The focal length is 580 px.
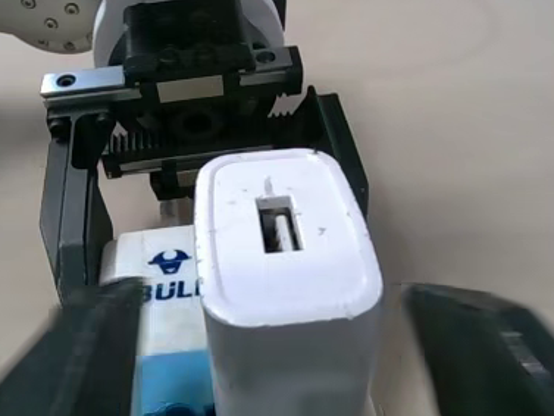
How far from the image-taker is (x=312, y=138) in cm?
16.4

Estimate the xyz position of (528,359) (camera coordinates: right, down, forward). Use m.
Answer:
(0.030, 0.018, 0.072)

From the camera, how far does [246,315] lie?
0.083m

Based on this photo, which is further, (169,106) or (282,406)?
(169,106)

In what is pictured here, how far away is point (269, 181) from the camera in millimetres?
110

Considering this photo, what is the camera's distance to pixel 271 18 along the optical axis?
173mm

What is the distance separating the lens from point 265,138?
0.170m

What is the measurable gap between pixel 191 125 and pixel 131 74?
0.024 m

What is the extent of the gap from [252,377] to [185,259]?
2.23 inches

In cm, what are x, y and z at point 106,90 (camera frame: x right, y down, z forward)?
(-4.5, -3.1, 15.1)

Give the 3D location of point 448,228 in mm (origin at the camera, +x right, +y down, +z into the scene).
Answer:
(57, 7, 199)

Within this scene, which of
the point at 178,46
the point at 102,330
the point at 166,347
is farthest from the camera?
the point at 178,46

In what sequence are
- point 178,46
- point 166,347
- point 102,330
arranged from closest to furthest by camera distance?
point 102,330
point 166,347
point 178,46

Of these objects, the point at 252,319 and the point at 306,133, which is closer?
the point at 252,319

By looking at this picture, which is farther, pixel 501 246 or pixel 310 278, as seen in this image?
pixel 501 246

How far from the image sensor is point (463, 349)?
0.287ft

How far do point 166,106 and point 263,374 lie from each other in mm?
90

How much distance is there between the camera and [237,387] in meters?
0.090

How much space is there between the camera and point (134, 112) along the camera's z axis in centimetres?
15.6

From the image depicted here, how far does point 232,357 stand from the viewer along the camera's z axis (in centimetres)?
8.6

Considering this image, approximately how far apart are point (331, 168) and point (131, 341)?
0.049m

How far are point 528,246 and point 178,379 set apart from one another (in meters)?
0.129
